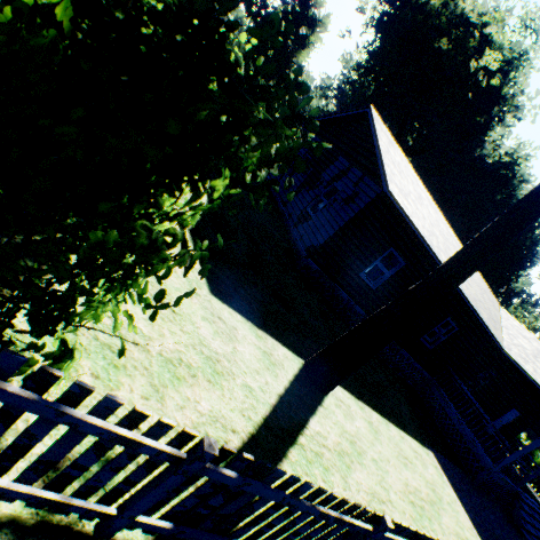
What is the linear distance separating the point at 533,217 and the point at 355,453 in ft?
20.1

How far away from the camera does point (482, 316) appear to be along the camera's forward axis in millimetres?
14209

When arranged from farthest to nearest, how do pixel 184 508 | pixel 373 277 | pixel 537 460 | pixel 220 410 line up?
pixel 537 460 > pixel 373 277 > pixel 220 410 > pixel 184 508

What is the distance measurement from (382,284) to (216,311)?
8782 mm

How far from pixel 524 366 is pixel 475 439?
3.75 metres

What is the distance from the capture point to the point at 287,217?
16.0m

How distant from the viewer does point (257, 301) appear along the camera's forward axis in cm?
932

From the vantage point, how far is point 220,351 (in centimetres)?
624

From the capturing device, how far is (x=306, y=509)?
326cm

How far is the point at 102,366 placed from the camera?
418 cm

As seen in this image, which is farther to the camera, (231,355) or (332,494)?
(231,355)

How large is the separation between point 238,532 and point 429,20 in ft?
148

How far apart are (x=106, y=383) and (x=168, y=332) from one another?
1.55 metres

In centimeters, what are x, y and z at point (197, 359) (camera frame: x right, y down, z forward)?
(-108, 138, 559)

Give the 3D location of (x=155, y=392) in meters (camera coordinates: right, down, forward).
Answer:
(-1.37, 1.50, 4.46)

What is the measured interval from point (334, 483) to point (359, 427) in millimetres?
2836

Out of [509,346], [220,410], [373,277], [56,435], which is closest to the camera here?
[56,435]

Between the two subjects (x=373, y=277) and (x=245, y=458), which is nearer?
(x=245, y=458)

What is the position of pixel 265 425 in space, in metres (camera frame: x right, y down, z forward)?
(-0.06, 2.48, 5.69)

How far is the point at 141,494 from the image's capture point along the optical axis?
2739mm

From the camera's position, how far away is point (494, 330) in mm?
15402

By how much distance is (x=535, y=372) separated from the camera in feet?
47.0

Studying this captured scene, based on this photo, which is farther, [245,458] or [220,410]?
[220,410]
